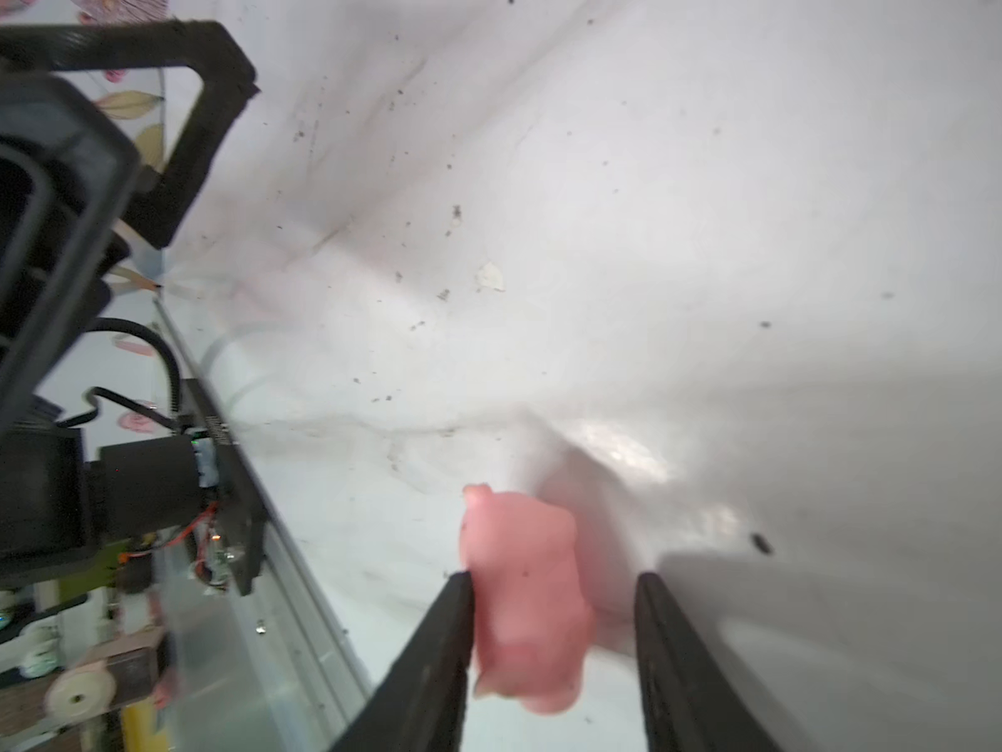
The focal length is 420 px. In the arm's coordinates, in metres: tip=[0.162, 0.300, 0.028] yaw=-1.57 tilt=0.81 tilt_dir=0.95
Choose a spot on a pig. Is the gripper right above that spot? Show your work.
Pig: pixel (525, 586)
Going straight down, the gripper lands at: (554, 590)
Gap right in the image ≈ -0.006 m
Gap up in the image ≈ 0.000 m
Image right, in the arm's axes = (cos(yaw), sin(yaw)) = (cos(-1.57), sin(-1.57)) = (0.001, -1.000)
Image up, in the arm's axes = (-sin(yaw), cos(yaw)) = (1.000, 0.001)
Move = gap right * image right + gap up * image up = -0.006 * (0.001, -1.000) + 0.000 * (1.000, 0.001) = (0.000, 0.006) m
Target = tip + move = (0.162, 0.300) + (0.000, 0.006) = (0.162, 0.306) m
Length of the move = sqrt(0.000^2 + 0.006^2) = 0.006 m
Lined up (within 0.02 m)? 0.006 < 0.02, so yes
